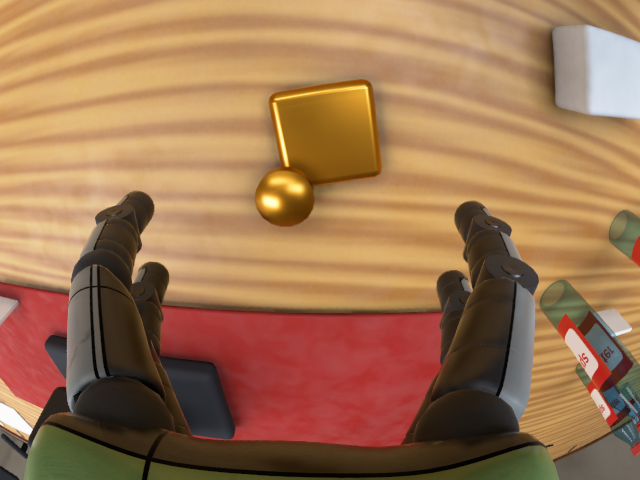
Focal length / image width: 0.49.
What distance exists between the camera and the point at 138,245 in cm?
10.5

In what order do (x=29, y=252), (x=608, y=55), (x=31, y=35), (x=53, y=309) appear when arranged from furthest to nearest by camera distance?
(x=53, y=309) → (x=29, y=252) → (x=31, y=35) → (x=608, y=55)

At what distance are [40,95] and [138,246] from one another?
317 mm

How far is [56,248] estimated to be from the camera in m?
0.32

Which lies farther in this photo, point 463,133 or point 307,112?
point 463,133

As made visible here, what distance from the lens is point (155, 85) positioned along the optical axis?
239 mm

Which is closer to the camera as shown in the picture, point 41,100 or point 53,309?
point 41,100

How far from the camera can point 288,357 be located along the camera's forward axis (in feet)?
1.27

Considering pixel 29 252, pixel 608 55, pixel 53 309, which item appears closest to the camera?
pixel 608 55

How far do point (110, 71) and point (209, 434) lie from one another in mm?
544

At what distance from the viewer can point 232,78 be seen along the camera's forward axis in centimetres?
24.2

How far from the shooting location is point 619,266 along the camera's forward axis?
361 millimetres

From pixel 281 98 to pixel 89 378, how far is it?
9.56 inches

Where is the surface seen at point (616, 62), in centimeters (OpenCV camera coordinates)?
(28.7, -17.2, 16.9)

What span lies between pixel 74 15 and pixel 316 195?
12.92 inches

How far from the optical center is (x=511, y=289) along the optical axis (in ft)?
0.22

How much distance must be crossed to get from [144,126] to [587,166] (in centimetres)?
50.3

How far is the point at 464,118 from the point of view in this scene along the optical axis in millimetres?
262

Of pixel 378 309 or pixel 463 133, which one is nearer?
pixel 463 133

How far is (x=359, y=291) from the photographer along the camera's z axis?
0.35m

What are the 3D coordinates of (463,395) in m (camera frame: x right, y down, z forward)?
(0.024, 0.026, 0.043)

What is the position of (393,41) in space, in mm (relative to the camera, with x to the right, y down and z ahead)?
(64, -173, 230)

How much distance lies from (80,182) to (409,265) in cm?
38.7
